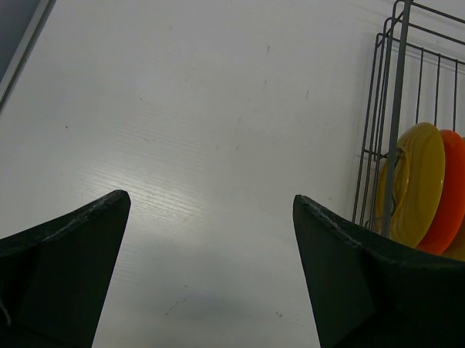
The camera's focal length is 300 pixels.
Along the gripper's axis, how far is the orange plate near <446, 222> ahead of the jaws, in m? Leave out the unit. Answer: 0.056
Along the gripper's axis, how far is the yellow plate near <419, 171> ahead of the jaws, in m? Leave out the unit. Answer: 0.101
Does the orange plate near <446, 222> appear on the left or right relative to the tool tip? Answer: right
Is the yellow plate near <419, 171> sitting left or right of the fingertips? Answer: right
